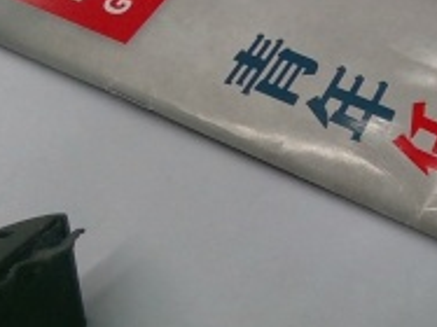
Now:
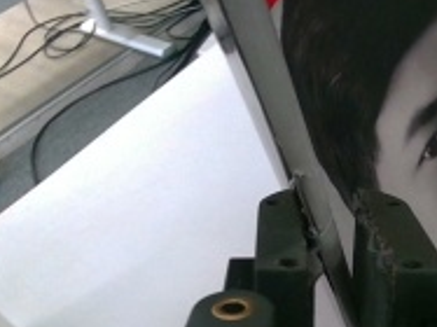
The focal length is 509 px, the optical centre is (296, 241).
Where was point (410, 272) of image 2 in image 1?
on the gripper
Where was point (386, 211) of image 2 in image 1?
on the gripper
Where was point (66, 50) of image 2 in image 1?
out of view
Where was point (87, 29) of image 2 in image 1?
out of view
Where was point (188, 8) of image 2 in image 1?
out of view
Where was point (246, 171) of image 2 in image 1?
out of view
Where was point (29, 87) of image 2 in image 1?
out of view
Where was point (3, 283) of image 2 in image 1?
out of view
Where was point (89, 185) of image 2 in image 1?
out of view
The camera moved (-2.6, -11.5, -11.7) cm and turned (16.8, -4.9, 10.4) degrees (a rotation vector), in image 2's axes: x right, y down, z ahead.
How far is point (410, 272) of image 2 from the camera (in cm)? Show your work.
Same point in image 1: it moves with the camera, so can't triangulate
Depth by eye ≈ 8.4 cm
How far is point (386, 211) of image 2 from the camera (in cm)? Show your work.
Same point in image 1: it moves with the camera, so can't triangulate
Depth by eye ≈ 10.7 cm
